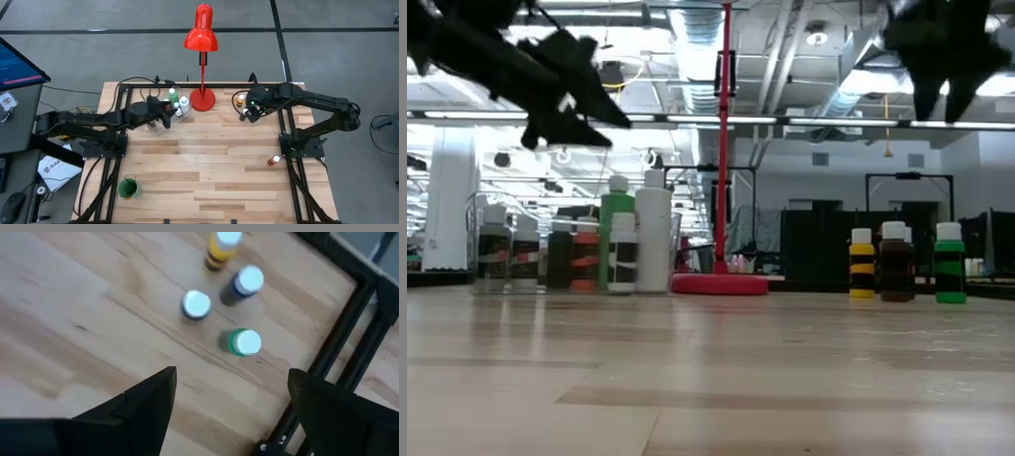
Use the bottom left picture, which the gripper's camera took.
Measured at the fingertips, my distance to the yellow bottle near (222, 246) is 17.8 cm.
